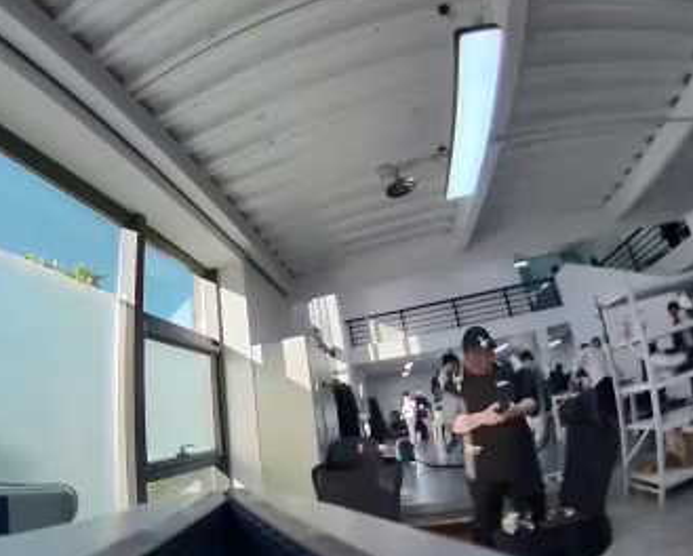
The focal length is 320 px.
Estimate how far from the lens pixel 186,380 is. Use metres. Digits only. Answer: 1.74
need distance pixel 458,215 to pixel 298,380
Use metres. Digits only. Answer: 2.05
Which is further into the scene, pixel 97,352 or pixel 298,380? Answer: pixel 298,380
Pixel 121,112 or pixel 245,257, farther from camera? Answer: pixel 245,257
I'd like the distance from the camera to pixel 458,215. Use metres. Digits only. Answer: 3.02
